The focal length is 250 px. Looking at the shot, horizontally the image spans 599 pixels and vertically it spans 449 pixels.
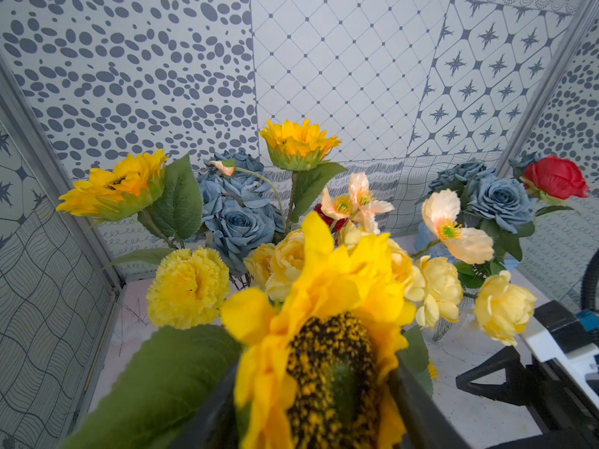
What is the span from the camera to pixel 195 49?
460 mm

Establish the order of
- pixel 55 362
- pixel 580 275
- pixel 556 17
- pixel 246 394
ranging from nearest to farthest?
pixel 246 394, pixel 55 362, pixel 556 17, pixel 580 275

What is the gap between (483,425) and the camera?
45.5cm

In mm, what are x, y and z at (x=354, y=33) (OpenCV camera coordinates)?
(114, -363, 496)

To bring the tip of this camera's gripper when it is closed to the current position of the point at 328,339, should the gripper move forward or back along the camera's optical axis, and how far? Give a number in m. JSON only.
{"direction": "back", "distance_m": 0.023}

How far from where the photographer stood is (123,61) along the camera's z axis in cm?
44.9

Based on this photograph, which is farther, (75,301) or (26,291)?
(75,301)

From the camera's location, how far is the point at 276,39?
1.560 feet

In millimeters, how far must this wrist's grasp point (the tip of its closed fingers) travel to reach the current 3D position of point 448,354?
605

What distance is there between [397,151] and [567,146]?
46.2 centimetres

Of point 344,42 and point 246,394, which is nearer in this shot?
point 246,394

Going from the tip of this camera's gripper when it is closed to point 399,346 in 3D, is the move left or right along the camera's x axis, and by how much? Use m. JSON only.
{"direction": "right", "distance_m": 0.025}

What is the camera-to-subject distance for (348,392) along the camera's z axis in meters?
0.071

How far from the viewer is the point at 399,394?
0.073 metres

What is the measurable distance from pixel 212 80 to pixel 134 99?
142 mm

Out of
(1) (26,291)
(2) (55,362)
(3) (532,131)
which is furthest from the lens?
(3) (532,131)

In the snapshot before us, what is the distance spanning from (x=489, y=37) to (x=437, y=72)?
0.141 metres

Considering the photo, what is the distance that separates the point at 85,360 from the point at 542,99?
4.281 feet

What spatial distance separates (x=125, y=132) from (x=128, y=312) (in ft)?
1.229

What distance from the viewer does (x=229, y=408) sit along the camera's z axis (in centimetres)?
7.2

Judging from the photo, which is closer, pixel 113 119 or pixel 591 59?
pixel 113 119

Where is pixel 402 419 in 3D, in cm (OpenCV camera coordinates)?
(3.0, 5.2, 7.2)

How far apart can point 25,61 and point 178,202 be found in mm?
400

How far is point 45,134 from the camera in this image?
48.6 cm

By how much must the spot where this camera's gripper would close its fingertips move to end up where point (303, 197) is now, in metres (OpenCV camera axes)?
(-0.002, -0.078, 0.195)

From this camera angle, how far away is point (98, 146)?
517 mm

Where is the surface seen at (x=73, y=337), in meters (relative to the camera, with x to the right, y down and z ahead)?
(-0.454, 0.214, 0.550)
